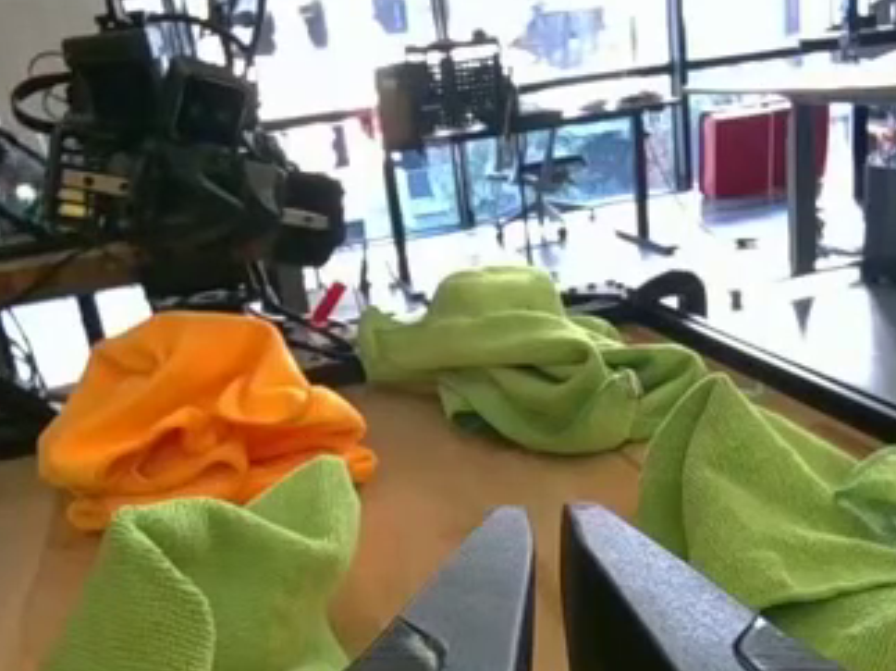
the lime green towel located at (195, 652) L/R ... left
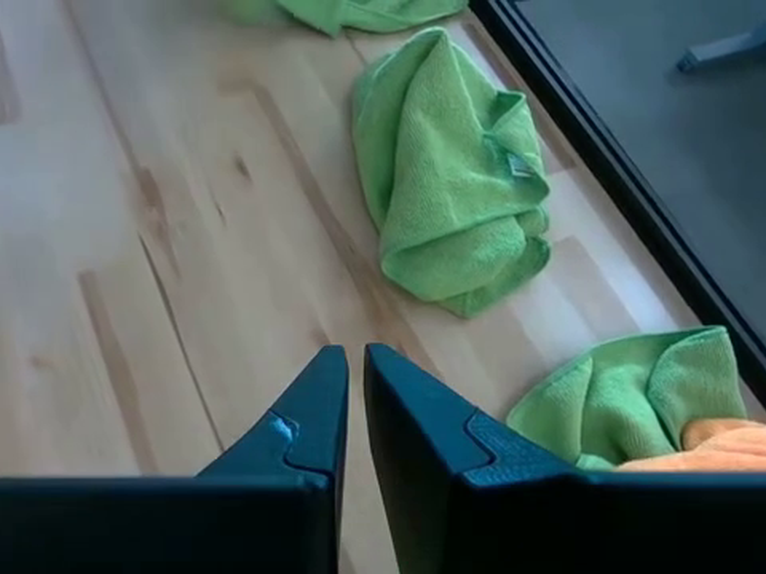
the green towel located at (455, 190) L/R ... right
